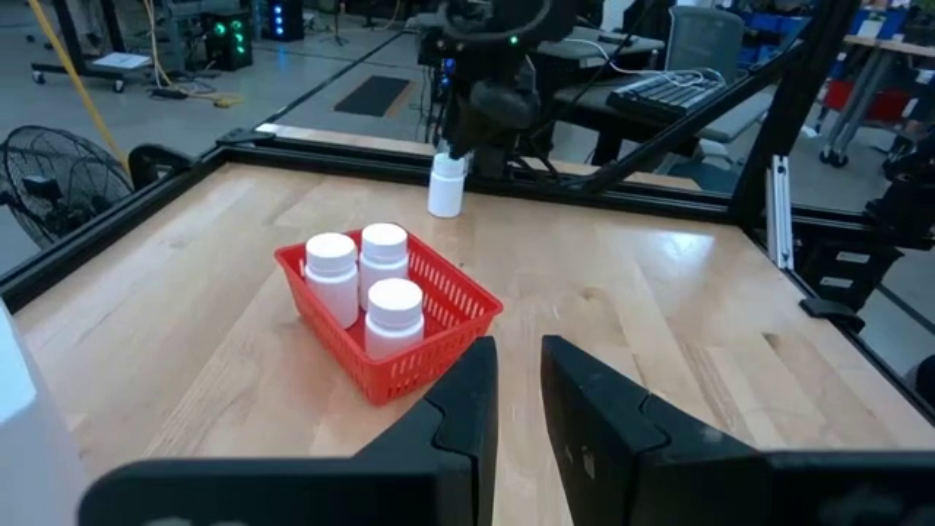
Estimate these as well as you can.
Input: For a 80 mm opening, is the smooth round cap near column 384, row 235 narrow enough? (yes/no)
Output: Yes
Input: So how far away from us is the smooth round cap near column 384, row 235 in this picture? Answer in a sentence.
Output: It's about 376 mm away.
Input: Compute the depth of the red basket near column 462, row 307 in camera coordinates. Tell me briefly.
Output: Close to 380 mm.
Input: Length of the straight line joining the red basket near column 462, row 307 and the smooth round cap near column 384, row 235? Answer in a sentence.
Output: That's roughly 84 mm.
